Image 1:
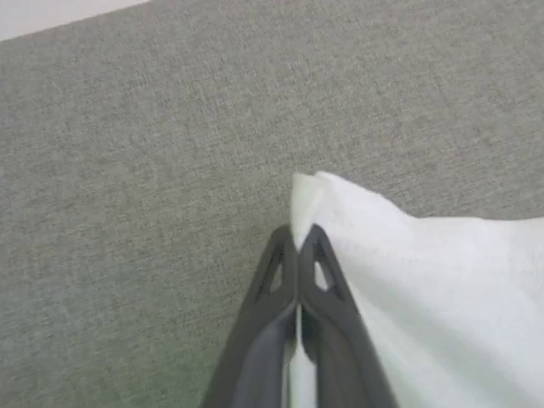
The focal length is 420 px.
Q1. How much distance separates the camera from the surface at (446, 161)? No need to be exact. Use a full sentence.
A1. As far as I can tell, the surface at (446, 161) is 13 cm from the camera.

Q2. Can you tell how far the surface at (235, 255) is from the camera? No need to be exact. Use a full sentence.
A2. The estimated depth of the surface at (235, 255) from the camera is 13 cm.

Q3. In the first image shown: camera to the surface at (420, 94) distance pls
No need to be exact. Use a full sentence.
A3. As far as I can tell, the surface at (420, 94) is 14 cm from the camera.

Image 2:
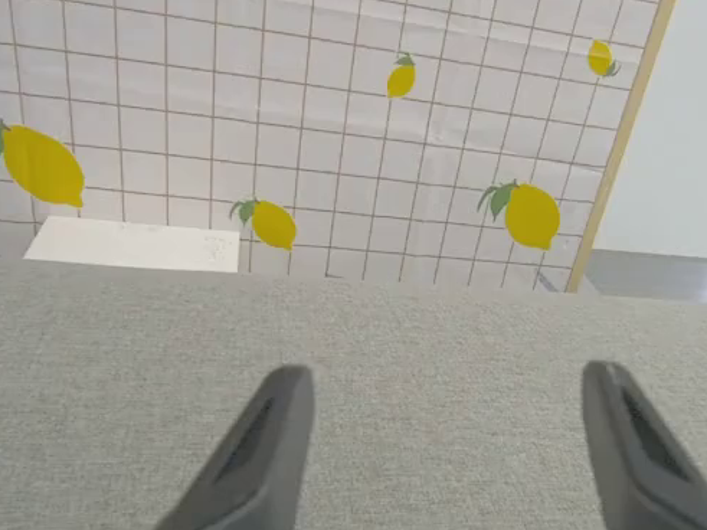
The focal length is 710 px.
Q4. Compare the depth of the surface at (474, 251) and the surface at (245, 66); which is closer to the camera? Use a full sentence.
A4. Between the surface at (245, 66) and the surface at (474, 251), the nearer to the camera turns out to be the surface at (245, 66).

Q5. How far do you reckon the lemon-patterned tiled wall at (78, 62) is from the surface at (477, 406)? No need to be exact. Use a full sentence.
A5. The distance separating the lemon-patterned tiled wall at (78, 62) and the surface at (477, 406) is roughly 66 cm.

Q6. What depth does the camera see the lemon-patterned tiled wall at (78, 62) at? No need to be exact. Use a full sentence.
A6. The distance from the camera to the lemon-patterned tiled wall at (78, 62) is 79 cm.

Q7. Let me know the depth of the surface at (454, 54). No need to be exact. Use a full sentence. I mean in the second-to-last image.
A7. The z-distance from the camera to the surface at (454, 54) is 15 cm.

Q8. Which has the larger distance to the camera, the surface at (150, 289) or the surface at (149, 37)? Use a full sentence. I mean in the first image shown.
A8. Between the surface at (150, 289) and the surface at (149, 37), the one lying at greater depth is the surface at (149, 37).

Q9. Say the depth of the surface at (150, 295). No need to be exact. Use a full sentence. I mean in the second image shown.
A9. The distance between the lens and the surface at (150, 295) is 35 cm.

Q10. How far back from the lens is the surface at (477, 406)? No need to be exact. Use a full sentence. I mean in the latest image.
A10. The distance from the camera to the surface at (477, 406) is 29 cm.

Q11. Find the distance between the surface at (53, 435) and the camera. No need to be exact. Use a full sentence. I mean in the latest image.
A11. As far as I can tell, the surface at (53, 435) is 25 cm from the camera.

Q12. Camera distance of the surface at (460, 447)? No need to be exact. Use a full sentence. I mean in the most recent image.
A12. The range from the camera to the surface at (460, 447) is 26 cm.

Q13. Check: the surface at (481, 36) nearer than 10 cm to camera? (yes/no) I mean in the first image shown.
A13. no

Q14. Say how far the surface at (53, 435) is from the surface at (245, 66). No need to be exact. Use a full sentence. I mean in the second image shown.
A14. The surface at (53, 435) and the surface at (245, 66) sit about 62 cm from each other.

